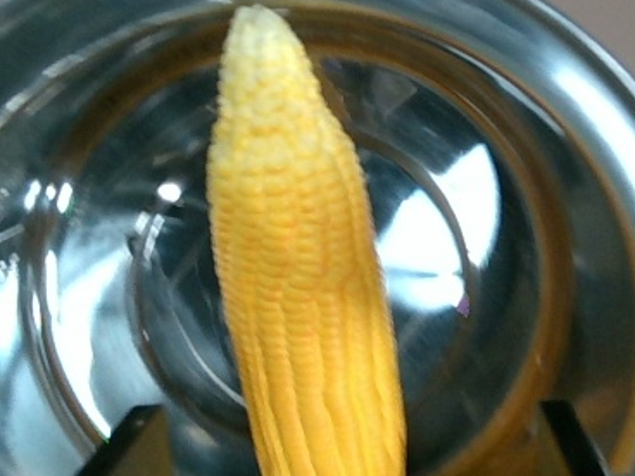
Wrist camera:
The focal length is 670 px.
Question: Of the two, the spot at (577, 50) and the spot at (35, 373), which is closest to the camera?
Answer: spot at (577, 50)

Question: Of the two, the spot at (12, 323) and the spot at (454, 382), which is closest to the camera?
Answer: spot at (12, 323)

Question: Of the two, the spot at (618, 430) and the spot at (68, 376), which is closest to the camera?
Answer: spot at (618, 430)

